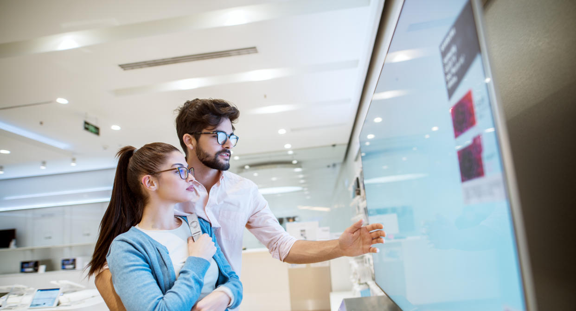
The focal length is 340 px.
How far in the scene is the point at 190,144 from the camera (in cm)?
166

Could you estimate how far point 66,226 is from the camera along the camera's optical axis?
7941 millimetres

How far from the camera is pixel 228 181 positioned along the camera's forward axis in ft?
5.66

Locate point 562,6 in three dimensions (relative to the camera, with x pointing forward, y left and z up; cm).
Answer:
(87, -71, 38)

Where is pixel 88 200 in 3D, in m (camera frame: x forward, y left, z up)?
(8.04, 4.76, -1.07)

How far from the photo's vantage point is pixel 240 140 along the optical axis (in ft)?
21.9

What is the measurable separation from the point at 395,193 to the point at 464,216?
1.96ft

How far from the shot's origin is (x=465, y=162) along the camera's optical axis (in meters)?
0.65

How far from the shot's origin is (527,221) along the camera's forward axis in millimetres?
1039

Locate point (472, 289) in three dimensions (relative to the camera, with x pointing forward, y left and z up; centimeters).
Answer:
(71, -39, -28)

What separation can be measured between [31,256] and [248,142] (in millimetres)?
5676

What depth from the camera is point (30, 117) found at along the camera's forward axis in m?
4.82

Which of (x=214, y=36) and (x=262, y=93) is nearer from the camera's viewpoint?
(x=214, y=36)

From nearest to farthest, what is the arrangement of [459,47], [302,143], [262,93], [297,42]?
[459,47] < [297,42] < [262,93] < [302,143]

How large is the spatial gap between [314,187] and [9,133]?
6015 mm

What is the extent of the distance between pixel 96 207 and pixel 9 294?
4.02m

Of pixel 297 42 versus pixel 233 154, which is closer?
pixel 297 42

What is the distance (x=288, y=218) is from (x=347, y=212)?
144 centimetres

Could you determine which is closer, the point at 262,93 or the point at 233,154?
the point at 262,93

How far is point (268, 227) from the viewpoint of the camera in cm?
177

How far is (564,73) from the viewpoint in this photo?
2.83ft

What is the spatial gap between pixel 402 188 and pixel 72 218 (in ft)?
29.0

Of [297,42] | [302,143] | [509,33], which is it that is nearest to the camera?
[509,33]
